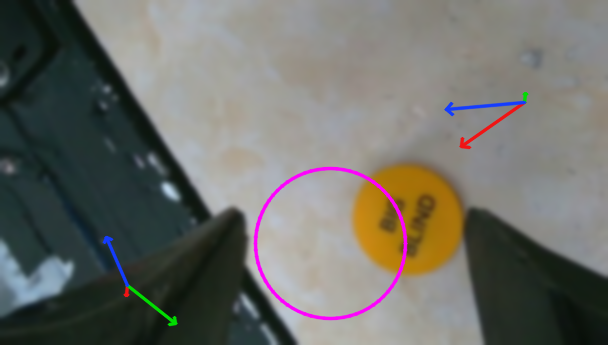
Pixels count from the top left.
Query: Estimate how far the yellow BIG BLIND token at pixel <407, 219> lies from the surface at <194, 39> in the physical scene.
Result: 135 millimetres.
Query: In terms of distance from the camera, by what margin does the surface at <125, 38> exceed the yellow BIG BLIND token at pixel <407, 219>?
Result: 52 millimetres.
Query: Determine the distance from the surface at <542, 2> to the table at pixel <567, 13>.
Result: 10 millimetres.
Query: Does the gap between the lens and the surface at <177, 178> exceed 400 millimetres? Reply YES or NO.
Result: NO.
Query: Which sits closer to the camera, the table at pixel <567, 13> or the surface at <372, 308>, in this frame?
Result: The table at pixel <567, 13>.
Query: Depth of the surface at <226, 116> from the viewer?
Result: 240 millimetres.
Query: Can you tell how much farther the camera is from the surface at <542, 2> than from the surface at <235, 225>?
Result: 35 millimetres.
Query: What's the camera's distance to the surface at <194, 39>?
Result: 242 millimetres.
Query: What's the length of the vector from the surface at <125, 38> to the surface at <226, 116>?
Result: 71 millimetres.
